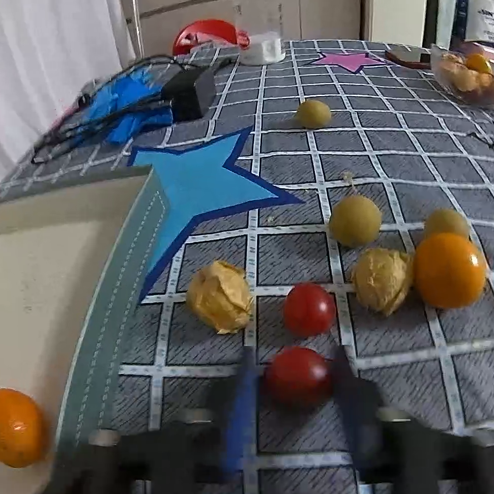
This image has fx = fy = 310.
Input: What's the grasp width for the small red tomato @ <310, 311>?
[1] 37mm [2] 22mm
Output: [2] 22mm
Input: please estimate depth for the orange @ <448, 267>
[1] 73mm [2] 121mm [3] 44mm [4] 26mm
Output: [2] 121mm
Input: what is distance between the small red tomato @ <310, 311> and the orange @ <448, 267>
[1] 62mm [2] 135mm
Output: [1] 62mm
